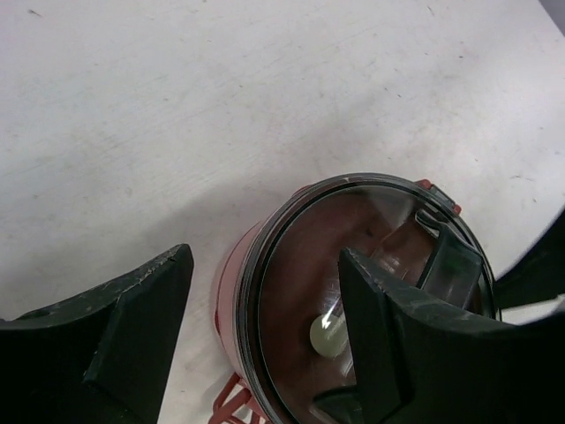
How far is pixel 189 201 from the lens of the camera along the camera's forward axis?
304mm

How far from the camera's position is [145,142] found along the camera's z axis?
30.4 cm

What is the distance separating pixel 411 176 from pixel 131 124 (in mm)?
284

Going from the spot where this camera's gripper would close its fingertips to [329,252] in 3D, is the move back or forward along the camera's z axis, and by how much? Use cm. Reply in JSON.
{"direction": "forward", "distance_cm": 3.1}

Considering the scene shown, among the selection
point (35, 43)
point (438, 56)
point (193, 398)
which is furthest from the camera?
point (438, 56)

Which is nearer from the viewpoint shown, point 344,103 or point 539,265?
point 539,265

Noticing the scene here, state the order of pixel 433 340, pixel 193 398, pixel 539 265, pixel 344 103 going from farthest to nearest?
1. pixel 344 103
2. pixel 193 398
3. pixel 539 265
4. pixel 433 340

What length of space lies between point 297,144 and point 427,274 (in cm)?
21.2

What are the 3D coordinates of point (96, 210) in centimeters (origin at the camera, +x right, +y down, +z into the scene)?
(-14.7, -0.4, 28.3)

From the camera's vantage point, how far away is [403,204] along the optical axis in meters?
0.189

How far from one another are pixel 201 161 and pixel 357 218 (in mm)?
177

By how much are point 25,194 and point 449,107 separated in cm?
43.9

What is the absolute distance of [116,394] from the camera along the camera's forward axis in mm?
87

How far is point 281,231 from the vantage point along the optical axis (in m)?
0.165

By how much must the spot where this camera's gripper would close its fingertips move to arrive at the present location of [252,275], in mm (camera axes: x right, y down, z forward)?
(-5, 10, 7)

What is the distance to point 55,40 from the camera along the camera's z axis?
0.300 m

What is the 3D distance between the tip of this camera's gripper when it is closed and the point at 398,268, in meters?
0.080

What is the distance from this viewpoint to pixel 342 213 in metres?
0.182

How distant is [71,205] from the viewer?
0.913 ft

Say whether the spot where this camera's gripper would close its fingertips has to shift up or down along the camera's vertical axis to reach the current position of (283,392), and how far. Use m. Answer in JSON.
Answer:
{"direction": "down", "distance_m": 0.063}

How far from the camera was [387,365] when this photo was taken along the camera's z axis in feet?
0.284

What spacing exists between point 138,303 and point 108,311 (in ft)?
0.055

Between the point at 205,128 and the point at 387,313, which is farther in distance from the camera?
the point at 205,128

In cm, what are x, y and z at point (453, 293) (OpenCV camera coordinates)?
(8.3, 3.7, 16.1)

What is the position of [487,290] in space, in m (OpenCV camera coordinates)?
(0.121, 0.043, 0.196)

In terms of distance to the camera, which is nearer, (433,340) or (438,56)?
(433,340)

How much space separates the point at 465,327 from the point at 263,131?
296mm
